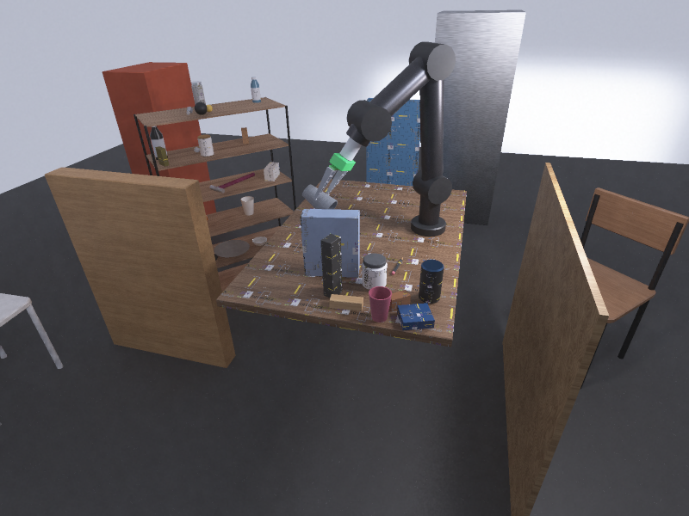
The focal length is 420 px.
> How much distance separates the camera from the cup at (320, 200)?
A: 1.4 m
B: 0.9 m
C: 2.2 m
A
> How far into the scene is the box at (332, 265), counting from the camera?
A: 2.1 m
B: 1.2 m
B
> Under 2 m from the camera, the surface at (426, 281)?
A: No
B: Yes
B
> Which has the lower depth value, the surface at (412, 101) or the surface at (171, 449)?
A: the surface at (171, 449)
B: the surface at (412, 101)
A
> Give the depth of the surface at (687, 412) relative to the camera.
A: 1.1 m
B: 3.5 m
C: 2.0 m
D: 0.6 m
C
